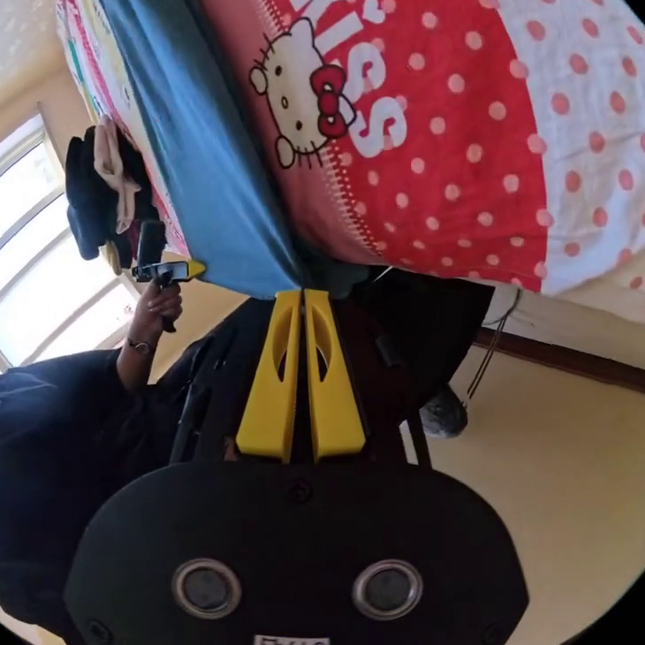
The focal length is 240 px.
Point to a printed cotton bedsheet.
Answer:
(474, 87)

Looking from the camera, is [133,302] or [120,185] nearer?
[120,185]

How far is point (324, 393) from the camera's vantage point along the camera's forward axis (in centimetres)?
7.5

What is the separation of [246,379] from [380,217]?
4.21 inches

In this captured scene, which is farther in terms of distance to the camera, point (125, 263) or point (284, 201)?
point (125, 263)

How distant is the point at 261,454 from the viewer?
0.199 ft

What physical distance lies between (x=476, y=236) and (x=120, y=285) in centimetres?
200.5

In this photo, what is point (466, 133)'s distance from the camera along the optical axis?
68mm

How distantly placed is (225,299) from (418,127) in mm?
1886

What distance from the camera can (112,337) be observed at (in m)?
1.404

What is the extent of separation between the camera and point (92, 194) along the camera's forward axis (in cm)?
38.5

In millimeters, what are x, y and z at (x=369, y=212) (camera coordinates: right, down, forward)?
(27, -60, 127)

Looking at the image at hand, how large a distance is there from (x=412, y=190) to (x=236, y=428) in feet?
0.395

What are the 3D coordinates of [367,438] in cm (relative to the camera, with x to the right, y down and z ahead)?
(1.3, 3.3, 6.5)

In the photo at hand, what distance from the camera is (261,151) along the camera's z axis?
0.464 ft

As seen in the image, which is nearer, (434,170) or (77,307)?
(434,170)

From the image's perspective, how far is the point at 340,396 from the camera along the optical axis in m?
0.074

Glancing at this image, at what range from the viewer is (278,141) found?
12.8 centimetres
